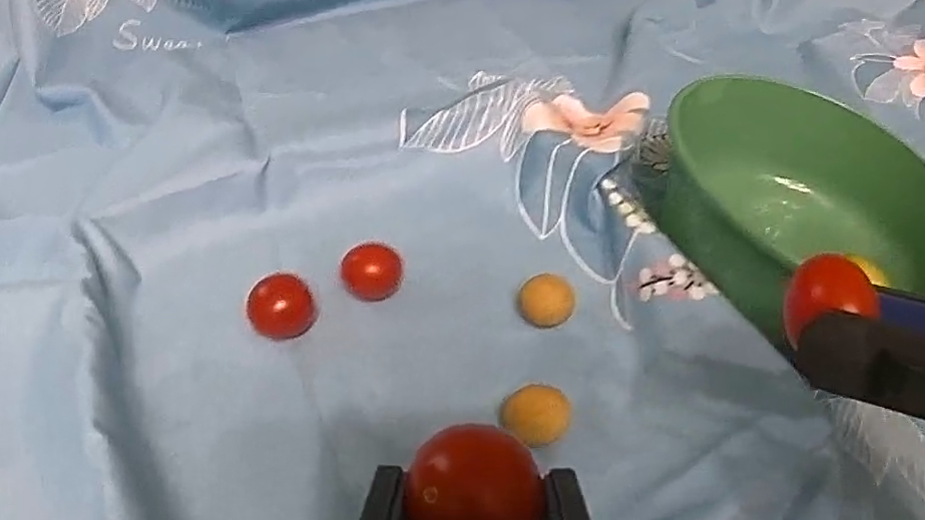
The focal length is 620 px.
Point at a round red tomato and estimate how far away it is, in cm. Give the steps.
Position in the image: (283, 313)
Endpoints: (265, 277), (295, 336)
Apparent size = sqrt((295 - 265)^2 + (336 - 277)^2) = 66 px
Real size ≈ 3.1 cm
Distance from the camera = focal length * real size / apparent size = 620 * 3.1 / 66 = 29.1 cm
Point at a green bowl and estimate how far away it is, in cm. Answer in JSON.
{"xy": [784, 176], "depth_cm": 38.5}
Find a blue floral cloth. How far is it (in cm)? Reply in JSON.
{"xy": [21, 421], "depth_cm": 22.5}
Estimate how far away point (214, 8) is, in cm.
47.1
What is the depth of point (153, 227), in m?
0.30
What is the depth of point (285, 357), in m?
0.28
